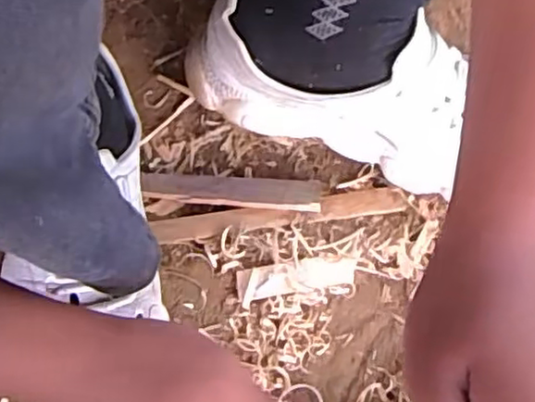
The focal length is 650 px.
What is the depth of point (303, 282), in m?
0.48
